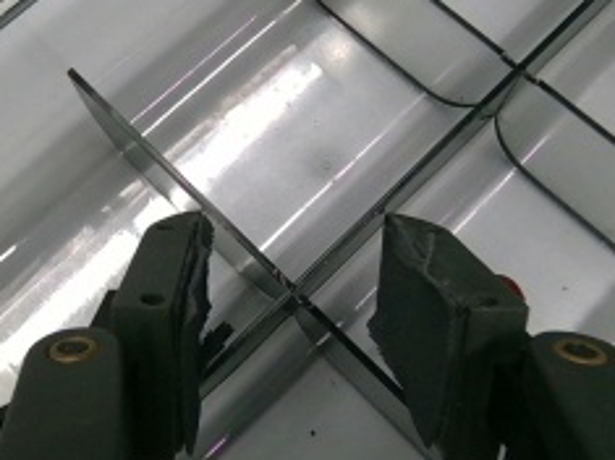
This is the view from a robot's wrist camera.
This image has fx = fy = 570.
Prompt: what depth is the surface at [561, 301] at
[A] 12.3 centimeters
[B] 25.5 centimeters
Response: A

Prompt: What's the camera's distance to the surface at [242, 246]?
[A] 9.5 centimeters
[B] 4.8 centimeters
Response: A

Prompt: Estimate the distance that separates the surface at [242, 246] and the surface at [249, 179].
[A] 1.7 centimeters
[B] 3.5 centimeters
Response: B

Prompt: How much is the distance from the surface at [409, 111] to the surface at [281, 207]?
[A] 7.4 centimeters
[B] 3.8 centimeters
[C] 1.0 centimeters
[D] 1.9 centimeters
Response: B

